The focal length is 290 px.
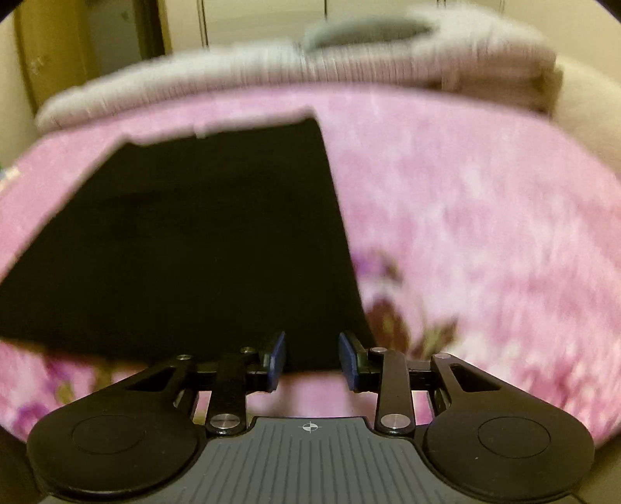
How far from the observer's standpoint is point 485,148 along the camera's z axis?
1.394 feet

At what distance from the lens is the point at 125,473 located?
33 mm

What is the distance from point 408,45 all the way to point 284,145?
22.05 inches

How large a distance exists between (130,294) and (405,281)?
22.8 cm

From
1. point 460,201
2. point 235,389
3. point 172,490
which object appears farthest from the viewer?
point 460,201

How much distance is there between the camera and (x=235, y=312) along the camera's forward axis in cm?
19.8

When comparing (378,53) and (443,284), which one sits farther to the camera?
(378,53)

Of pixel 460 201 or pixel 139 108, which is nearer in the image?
pixel 460 201

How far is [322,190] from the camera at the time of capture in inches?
12.16

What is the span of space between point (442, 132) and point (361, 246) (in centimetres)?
37.9

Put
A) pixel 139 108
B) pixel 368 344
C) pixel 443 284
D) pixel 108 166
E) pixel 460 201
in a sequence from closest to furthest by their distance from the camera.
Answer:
pixel 368 344 < pixel 443 284 < pixel 460 201 < pixel 108 166 < pixel 139 108

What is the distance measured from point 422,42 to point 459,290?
2.468 feet

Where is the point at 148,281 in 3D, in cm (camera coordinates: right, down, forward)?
(-14.2, 1.2, 21.7)

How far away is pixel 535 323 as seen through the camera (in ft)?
0.590

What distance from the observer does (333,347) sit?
0.180 metres

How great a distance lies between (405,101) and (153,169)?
0.569 m

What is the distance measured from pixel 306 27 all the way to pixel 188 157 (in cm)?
183.8

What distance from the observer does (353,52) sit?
598 mm

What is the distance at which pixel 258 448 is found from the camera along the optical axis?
4.9 cm

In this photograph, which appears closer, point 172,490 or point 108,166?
point 172,490

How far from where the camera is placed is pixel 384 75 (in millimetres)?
618

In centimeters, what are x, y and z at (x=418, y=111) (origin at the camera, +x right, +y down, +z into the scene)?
(23.4, -34.8, 53.8)

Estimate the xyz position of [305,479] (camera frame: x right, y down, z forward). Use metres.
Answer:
(-0.001, 0.038, 0.041)
